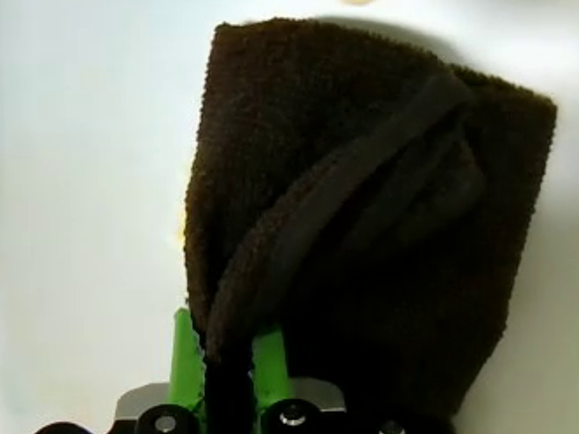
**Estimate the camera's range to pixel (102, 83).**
It's 6.9 inches away.

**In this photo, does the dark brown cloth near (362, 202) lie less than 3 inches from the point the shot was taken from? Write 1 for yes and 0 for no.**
0

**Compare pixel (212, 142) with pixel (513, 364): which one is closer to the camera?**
Pixel (212, 142), I think.

